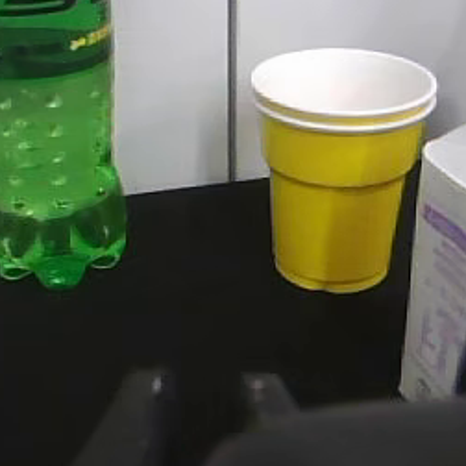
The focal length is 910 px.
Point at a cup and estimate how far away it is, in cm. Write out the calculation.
Pixel: (322, 198)
Opposite edges: (343, 50), (343, 293)
Size in the image = 293 − 50 = 243 px
Actual size ≈ 10.1 cm
Distance = focal length × actual size ÷ size in the image = 910 × 10.1 ÷ 243 = 37.8 cm
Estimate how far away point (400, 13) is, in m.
0.438
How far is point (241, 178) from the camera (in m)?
0.455
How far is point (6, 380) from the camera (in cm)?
32.0
